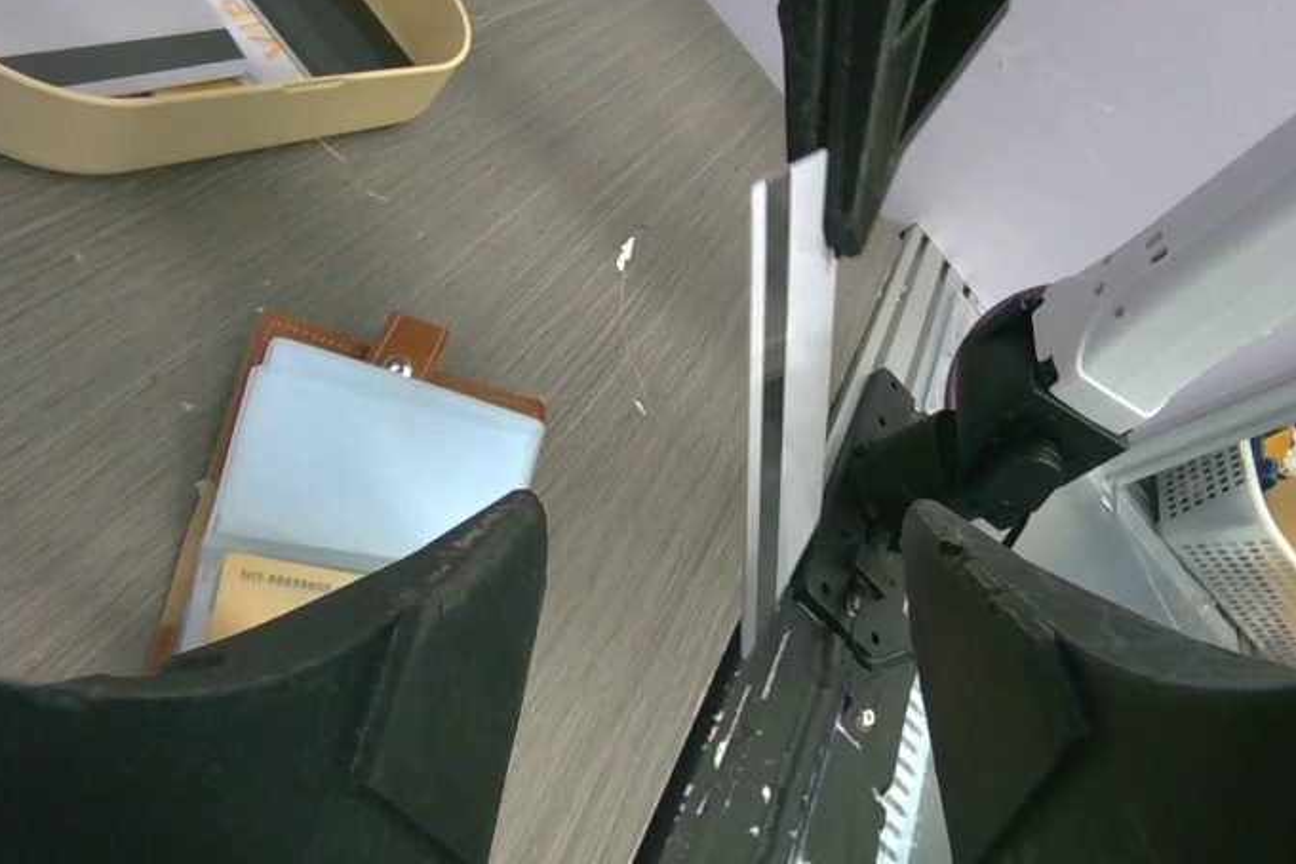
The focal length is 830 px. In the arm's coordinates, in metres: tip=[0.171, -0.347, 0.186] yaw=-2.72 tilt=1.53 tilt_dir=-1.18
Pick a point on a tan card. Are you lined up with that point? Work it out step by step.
Tan card: at (267, 587)
Going straight down, the gripper lands at: (364, 721)
Offset right in the picture ≈ -0.042 m
Offset up in the picture ≈ 0.026 m
Picture right, in the arm's axes = (cos(yaw), sin(yaw)) = (cos(-2.72), sin(-2.72)) = (-0.912, -0.409)
Picture up, in the arm's axes = (-sin(yaw), cos(yaw)) = (0.409, -0.912)
Move = offset right × picture right + offset up × picture up = -0.042 × (-0.912, -0.409) + 0.026 × (0.409, -0.912) = (0.049, -0.007) m
New position = tip + move = (0.171, -0.347) + (0.049, -0.007) = (0.220, -0.354) m
Distance to move = √(0.049² + (-0.007)²) = 0.049 m
Lined up (within 0.02 m)? 0.049 ≥ 0.02, so no
